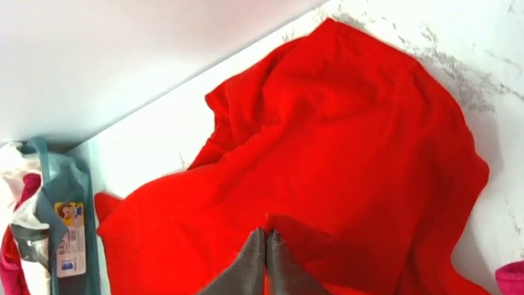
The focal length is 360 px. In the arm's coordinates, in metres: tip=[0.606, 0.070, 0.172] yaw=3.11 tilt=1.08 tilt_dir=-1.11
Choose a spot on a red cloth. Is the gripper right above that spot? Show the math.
Red cloth: at (339, 148)
Spot straight below the gripper: (308, 234)
Gap right in the image ≈ -0.048 m (measured parallel to the ground, though from here the point appears right of the landing spot)
Gap up in the image ≈ 0.058 m
Image right, in the arm's axes = (cos(yaw), sin(yaw)) = (cos(3.11), sin(3.11)) = (-1.000, 0.032)
Image up, in the arm's axes = (-sin(yaw), cos(yaw)) = (-0.032, -1.000)
Move = gap right × image right + gap up × image up = -0.048 × (-1.000, 0.032) + 0.058 × (-0.032, -1.000) = (0.046, -0.060) m
Target = tip + move = (0.606, 0.070) + (0.046, -0.060) = (0.652, 0.010) m
Length of the move = √(0.046² + (-0.060)²) = 0.076 m
Lined up (within 0.02 m)? 0.076 ≥ 0.02, so no
